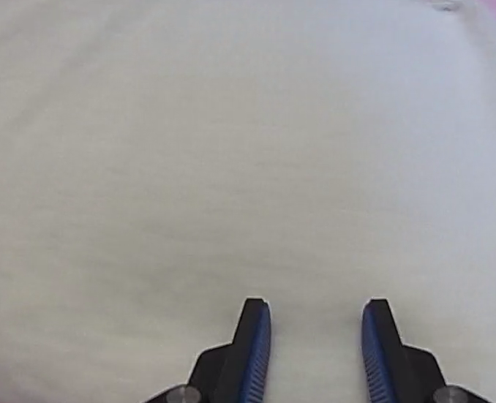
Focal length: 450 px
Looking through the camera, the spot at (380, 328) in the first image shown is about 10.1 cm away.
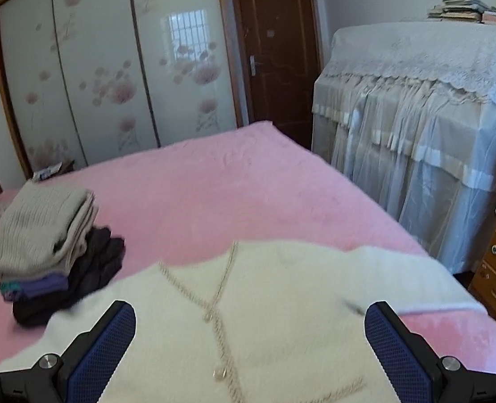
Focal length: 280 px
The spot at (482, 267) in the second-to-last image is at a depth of 13.0 cm.
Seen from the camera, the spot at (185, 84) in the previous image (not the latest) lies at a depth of 19.9 cm.
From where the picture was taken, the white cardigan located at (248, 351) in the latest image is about 40.8 cm away.
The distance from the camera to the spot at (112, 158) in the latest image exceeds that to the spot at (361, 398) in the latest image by 192.7 cm.
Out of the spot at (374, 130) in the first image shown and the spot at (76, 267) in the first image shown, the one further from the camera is the spot at (374, 130) in the first image shown.
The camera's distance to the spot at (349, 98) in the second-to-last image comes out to 19.4 cm.
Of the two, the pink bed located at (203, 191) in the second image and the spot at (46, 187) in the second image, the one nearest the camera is the spot at (46, 187) in the second image.
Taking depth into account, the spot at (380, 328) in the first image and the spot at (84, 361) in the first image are 7.8 cm apart.
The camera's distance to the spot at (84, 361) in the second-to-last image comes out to 11.1 cm.
